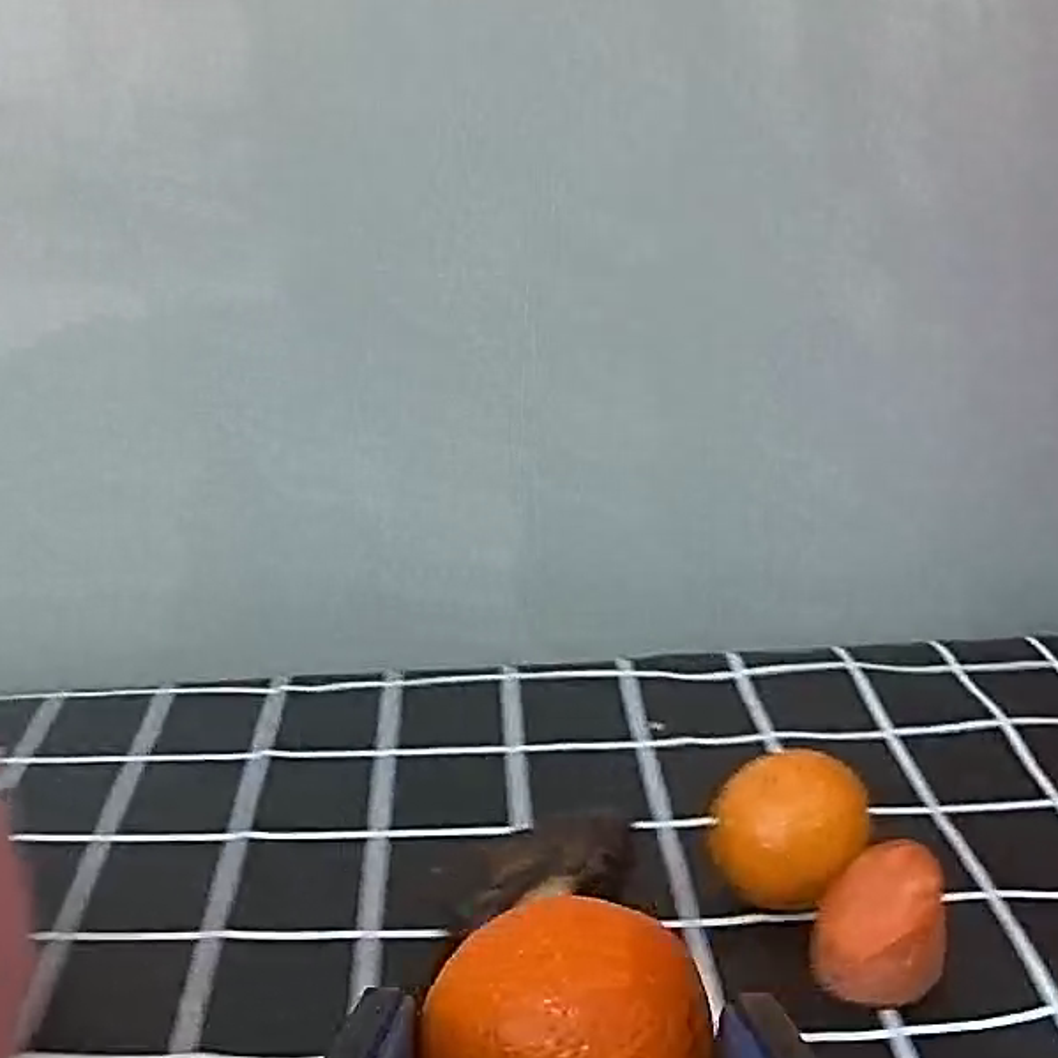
Q: I want a half-size crop that includes the orange at pixel (x=783, y=823). Which half do I discard, left or right?
(1) left
(2) right
A: 1
Q: If the picture stays fixed, which way must the frame move to put the orange at pixel (x=783, y=823) in the centre, right or left?
(1) left
(2) right
A: 2
